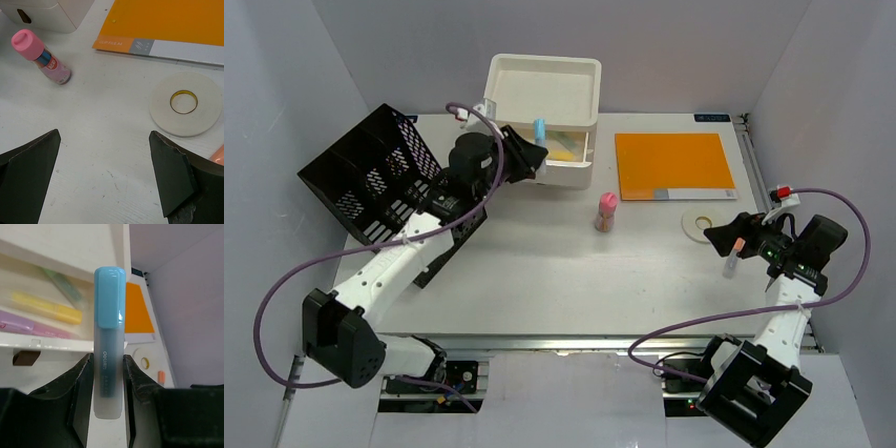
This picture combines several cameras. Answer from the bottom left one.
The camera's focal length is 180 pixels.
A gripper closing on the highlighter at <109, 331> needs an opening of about 22 mm.
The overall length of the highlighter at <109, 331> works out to 114 mm.
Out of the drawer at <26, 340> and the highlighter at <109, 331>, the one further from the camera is the drawer.
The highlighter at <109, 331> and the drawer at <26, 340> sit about 99 mm from each other.
